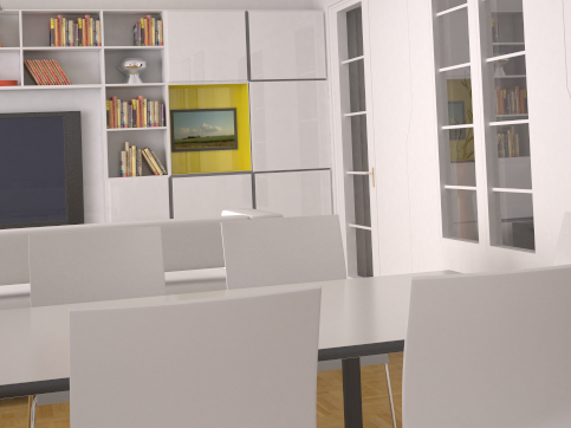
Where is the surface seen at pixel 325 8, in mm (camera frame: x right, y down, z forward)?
(367, -1901, 9619)

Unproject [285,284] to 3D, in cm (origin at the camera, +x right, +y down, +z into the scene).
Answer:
(0, 27, 412)

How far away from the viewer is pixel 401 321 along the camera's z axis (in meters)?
2.84

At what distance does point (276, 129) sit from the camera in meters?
9.58

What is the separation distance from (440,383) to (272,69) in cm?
754

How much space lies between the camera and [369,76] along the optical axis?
336 inches

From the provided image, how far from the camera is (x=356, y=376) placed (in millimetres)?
3154

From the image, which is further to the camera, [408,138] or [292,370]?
[408,138]

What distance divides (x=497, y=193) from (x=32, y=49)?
4478mm

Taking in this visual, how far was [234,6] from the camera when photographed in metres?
9.82

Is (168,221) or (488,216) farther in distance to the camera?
(488,216)

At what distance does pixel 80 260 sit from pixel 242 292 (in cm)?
71

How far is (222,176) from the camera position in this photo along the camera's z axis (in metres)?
9.48

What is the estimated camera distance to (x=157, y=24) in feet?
30.6

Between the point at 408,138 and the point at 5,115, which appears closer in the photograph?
the point at 408,138

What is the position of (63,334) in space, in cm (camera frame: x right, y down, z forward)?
(-60, 32, 296)

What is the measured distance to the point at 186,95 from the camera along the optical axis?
966cm

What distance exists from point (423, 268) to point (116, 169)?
127 inches

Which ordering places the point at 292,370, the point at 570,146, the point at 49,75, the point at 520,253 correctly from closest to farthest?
the point at 292,370
the point at 570,146
the point at 520,253
the point at 49,75

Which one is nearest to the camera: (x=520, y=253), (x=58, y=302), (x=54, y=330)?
(x=54, y=330)

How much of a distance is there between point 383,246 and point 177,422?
650 centimetres

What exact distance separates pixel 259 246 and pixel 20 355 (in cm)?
156

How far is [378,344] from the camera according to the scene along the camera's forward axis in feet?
8.38
